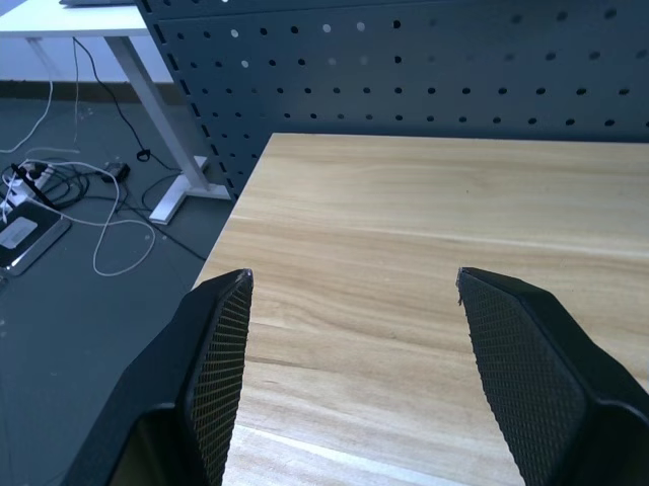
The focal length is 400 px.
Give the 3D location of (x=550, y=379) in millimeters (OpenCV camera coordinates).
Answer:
(37, 22, 65)

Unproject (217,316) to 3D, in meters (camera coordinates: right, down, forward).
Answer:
(-0.020, 0.013, 0.074)

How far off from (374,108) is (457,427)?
25.8 cm

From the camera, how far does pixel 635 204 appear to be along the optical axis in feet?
0.855

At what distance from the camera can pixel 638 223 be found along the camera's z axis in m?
0.251

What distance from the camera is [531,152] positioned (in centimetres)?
30.7

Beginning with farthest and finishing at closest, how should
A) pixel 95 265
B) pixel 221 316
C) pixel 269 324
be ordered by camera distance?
1. pixel 95 265
2. pixel 269 324
3. pixel 221 316

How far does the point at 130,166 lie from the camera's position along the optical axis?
5.392 feet

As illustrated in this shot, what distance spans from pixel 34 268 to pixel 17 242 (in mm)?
157

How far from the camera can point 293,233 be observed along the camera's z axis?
308 mm

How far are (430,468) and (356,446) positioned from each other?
0.037m

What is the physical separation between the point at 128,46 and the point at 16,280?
3.040 feet

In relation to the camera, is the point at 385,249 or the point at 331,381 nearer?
the point at 331,381

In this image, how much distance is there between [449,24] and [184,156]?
3.903 feet

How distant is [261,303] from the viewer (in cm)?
27.2

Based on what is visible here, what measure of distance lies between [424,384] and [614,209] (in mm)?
176

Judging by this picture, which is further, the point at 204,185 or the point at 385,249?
the point at 204,185

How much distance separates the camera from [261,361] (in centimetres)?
24.4

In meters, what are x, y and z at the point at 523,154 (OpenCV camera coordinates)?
(0.154, -0.070, 0.308)

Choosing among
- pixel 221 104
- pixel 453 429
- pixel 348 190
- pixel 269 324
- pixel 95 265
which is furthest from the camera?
pixel 95 265

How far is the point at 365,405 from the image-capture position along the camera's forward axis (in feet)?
0.705

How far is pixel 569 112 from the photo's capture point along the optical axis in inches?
11.44

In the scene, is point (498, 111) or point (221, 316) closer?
point (221, 316)
